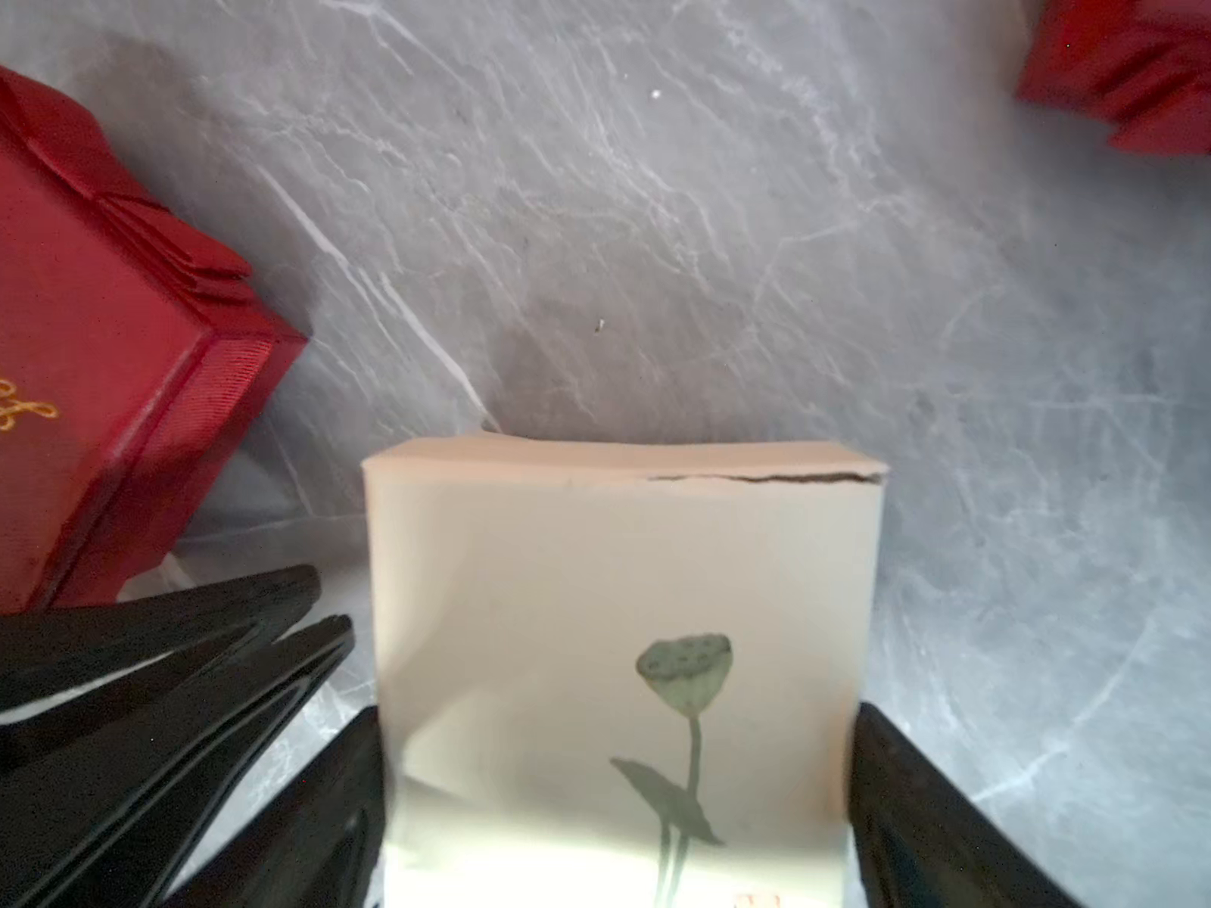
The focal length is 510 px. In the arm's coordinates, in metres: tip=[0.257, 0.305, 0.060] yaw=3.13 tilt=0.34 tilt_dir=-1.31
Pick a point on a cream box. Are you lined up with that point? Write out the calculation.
Cream box: pixel (616, 596)
Where the gripper would land: (622, 733)
Gap right in the picture: about 0.000 m
Gap up in the picture: about 0.028 m
Picture right, in the arm's axes = (cos(yaw), sin(yaw)) = (cos(3.13), sin(3.13)) = (-1.000, 0.012)
Picture up, in the arm's axes = (-sin(yaw), cos(yaw)) = (-0.012, -1.000)
Move = gap right * picture right + gap up * picture up = 0.000 * (-1.000, 0.012) + 0.028 * (-0.012, -1.000) = (0.000, -0.028) m
New position = tip + move = (0.257, 0.305) + (0.000, -0.028) = (0.257, 0.277) m
Distance to move = sqrt(0.000^2 + (-0.028)^2) = 0.028 m
Lined up (within 0.02 m)? 0.028 >= 0.02, so no
